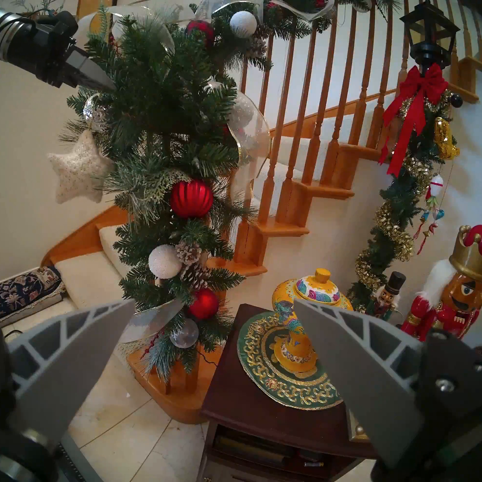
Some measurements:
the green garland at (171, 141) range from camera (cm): 41.6
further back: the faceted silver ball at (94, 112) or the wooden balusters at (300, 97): wooden balusters
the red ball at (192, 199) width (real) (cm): 7.5
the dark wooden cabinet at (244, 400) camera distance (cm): 38.9
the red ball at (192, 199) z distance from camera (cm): 39.5
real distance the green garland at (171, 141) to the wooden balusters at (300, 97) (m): 0.750
